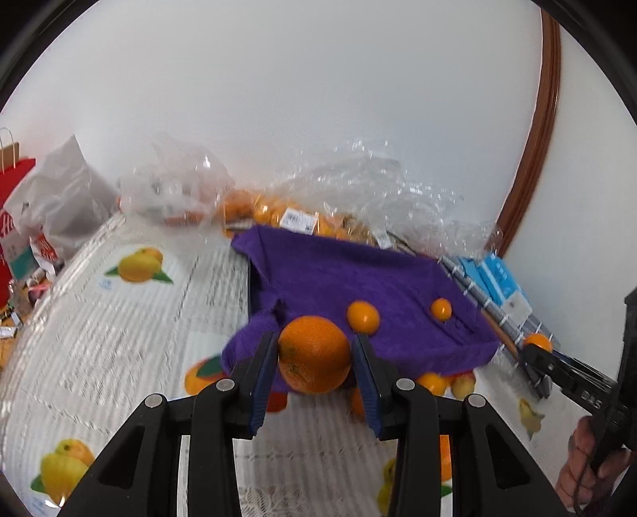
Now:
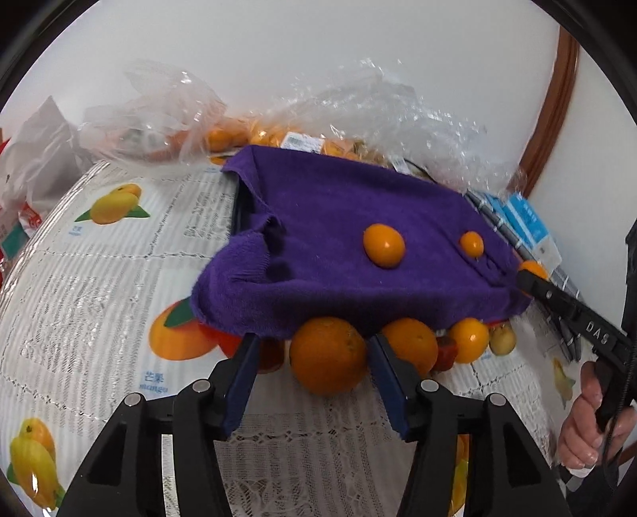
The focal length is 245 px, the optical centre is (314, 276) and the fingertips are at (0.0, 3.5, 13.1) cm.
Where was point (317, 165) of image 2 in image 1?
[311, 245]
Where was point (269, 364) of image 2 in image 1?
[275, 408]
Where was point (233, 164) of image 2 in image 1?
[243, 245]
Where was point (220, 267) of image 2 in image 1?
[244, 338]
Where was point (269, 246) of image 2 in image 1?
[279, 324]
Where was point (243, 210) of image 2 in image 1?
[254, 289]
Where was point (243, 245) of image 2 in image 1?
[261, 325]
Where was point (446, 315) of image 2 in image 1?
[411, 372]
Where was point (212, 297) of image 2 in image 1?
[238, 358]
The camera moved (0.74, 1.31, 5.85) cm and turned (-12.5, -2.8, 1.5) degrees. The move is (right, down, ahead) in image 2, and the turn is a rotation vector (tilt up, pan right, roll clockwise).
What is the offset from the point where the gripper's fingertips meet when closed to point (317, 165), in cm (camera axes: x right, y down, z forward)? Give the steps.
Same point in image 1: (311, 245)
Lens distortion: too large to triangulate
Estimated depth ≈ 26.8 cm
Right of the camera ≈ 0.3 cm
Down from the camera ≈ -13.1 cm
From the fingertips = (right, down, depth) - fingertips = (0.3, -13.1, 26.8) - (0.0, 3.5, 13.1) = (0.3, -16.6, 13.7) cm
Would closing now pinch that exact spot? no
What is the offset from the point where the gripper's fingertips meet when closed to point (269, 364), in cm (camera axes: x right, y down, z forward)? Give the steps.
Same point in image 1: (275, 408)
Lens distortion: large, but it has little effect on this depth
Without the rotation = (275, 408) rotated by (12.5, 2.8, -1.5) degrees = (293, 346)
Shift in x = 293 - 269 = 24 px
Pixels from centre = 293 - 314 = -21 px
Depth = (focal length * move right - pixels from centre * move ahead) / shift = (245 * 0.74 - (-21) * 5.85) / 24 = (181.3 - (-122.85)) / 24 = 304.15 / 24 = 12.7 cm
Right of the camera ≈ -2.5 cm
Down from the camera ≈ 4.9 cm
From the fingertips = (right, down, depth) - fingertips = (-2.5, 4.9, 12.7) - (0.0, 3.5, 13.1) = (-2.5, 1.4, -0.4) cm
Would closing now pinch that exact spot? maybe
